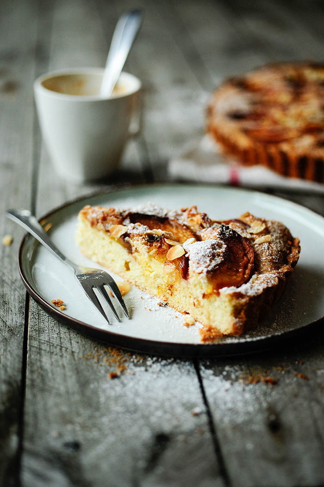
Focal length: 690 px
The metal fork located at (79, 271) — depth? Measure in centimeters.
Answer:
35.5 cm
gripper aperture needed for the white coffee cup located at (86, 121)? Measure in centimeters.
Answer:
7.7 cm
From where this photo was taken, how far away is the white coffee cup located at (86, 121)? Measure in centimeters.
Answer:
45.2 cm
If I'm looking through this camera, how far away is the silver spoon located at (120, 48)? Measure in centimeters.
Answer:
48.9 cm
